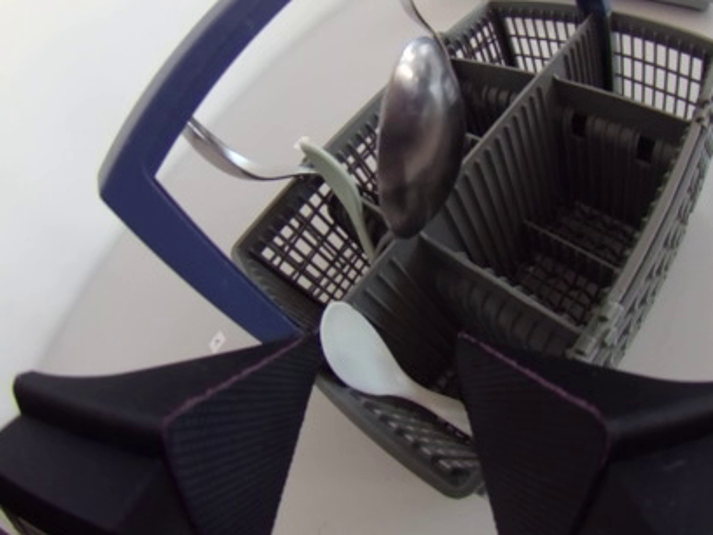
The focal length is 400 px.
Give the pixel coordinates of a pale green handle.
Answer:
(338, 175)

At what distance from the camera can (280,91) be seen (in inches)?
21.05

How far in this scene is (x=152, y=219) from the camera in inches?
2.76

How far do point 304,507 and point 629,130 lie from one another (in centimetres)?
28.3

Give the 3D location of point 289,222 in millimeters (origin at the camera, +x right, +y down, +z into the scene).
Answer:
(-33, -22, 193)

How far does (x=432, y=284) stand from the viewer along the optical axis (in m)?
0.165

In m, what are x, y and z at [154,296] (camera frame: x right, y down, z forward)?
(-0.240, 0.037, 0.427)

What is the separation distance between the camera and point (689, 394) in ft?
0.134

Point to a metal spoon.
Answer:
[420,112]

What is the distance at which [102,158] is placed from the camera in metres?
0.519

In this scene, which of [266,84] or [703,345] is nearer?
[703,345]

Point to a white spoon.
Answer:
(359, 355)

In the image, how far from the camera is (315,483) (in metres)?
0.230

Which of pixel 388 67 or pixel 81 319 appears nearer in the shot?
pixel 388 67

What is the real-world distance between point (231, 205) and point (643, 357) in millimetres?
416

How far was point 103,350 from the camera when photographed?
1.435 ft

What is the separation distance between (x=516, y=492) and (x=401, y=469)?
0.161 m

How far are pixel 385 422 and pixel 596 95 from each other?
163mm

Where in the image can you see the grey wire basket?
(638, 217)

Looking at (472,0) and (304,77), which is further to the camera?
(304,77)

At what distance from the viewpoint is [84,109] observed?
0.466m
